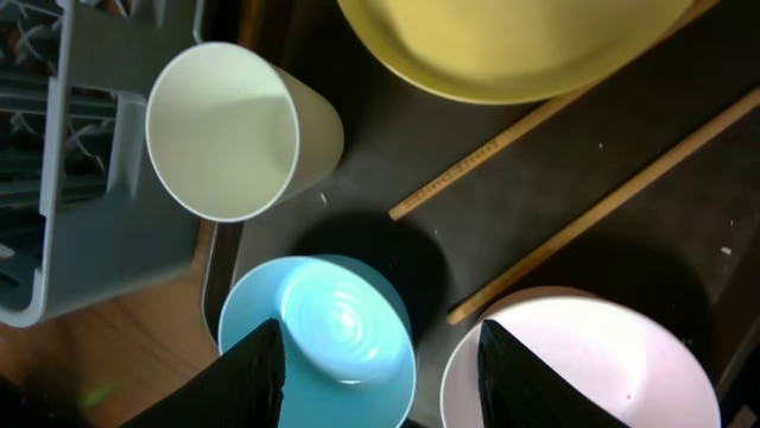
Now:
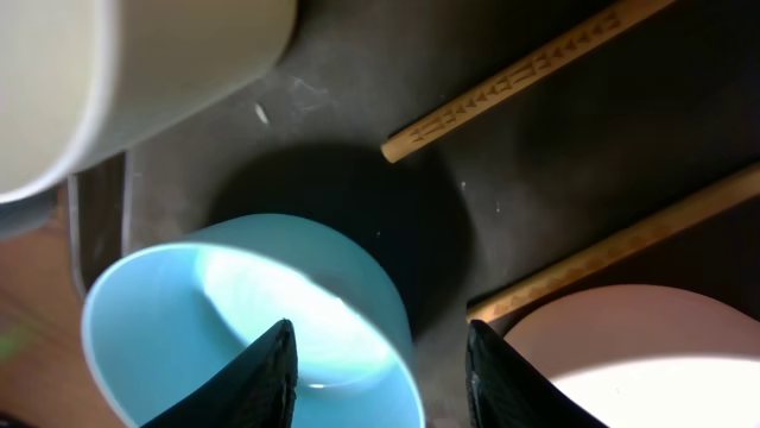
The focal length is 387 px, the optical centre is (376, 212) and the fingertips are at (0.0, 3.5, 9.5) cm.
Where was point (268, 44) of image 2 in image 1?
[329, 161]
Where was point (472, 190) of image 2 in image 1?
[441, 236]
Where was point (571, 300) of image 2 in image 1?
[507, 299]
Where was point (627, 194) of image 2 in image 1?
[526, 232]
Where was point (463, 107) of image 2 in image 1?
[429, 188]
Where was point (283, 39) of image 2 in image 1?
[337, 158]
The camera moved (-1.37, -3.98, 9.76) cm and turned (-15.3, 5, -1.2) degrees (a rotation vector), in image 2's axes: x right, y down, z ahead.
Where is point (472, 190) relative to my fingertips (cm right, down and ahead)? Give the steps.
In image 1: (441, 236)
Lens distortion: small
With the camera's turn undone = (441, 236) rotated by (15.3, -5, 1.2) degrees = (408, 133)
Parallax in x = 408 - 472 = -64 px
Pixels from centre = 408 - 376 = 32 px
Depth = (focal length * move right - pixels from centre * move ahead) / parallax = (387 * (-1.37) - 32 * 9.76) / (-64) = (-530.19 - 312.32) / (-64) = -842.51 / (-64) = 13.2 cm
Right of the camera = (x - centre x) * depth / focal length = (472 - 376) * 13.2 / 387 = 3.3 cm
Down from the camera = (y - centre y) * depth / focal length = (190 - 212) * 13.2 / 387 = -0.8 cm
Offset = (right, down, depth) - fingertips = (3.3, -0.8, 13.2) - (0.0, 3.5, 9.5) = (3.3, -4.3, 3.7) cm
Would closing now pinch that exact spot? no
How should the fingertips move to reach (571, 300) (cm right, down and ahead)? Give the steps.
In image 1: (507, 299)
Lens distortion: small
With the camera's turn undone = (507, 299) rotated by (15.3, -5, 1.2) degrees = (467, 196)
Parallax in x = 467 - 571 = -104 px
Pixels from centre = 467 - 376 = 91 px
Depth = (focal length * move right - pixels from centre * move ahead) / parallax = (387 * (-1.37) - 91 * 9.76) / (-104) = (-530.19 - 888.16) / (-104) = -1418.35 / (-104) = 13.6 cm
Right of the camera = (x - centre x) * depth / focal length = (571 - 376) * 13.6 / 387 = 6.9 cm
Down from the camera = (y - centre y) * depth / focal length = (300 - 212) * 13.6 / 387 = 3.1 cm
Offset = (right, down, depth) - fingertips = (6.9, 3.1, 13.6) - (0.0, 3.5, 9.5) = (6.9, -0.4, 4.1) cm
Would closing now pinch that exact spot? no
